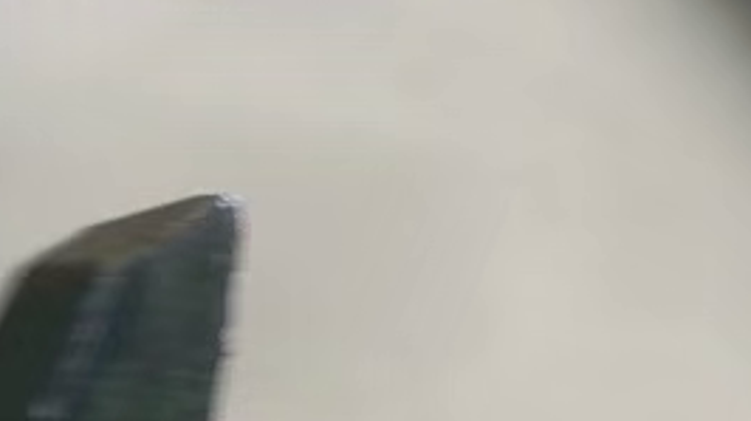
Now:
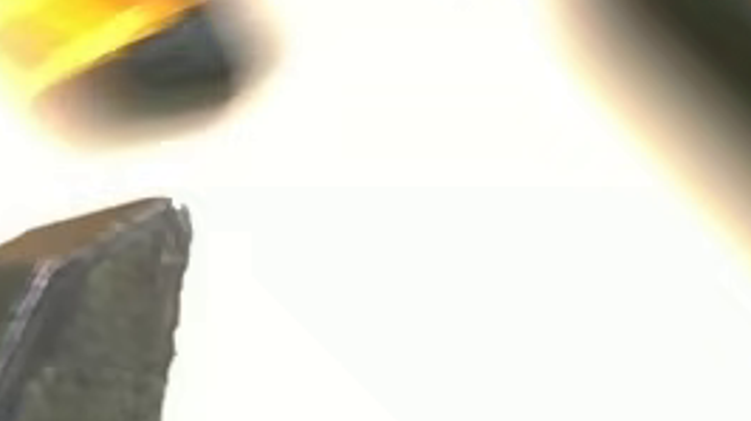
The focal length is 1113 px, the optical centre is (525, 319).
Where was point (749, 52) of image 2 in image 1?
out of view
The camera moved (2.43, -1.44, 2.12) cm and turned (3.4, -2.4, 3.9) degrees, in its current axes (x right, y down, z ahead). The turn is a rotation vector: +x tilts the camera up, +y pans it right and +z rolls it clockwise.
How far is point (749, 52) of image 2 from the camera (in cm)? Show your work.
Same point in image 1: out of view, so can't triangulate
Estimated depth: about 20.7 cm
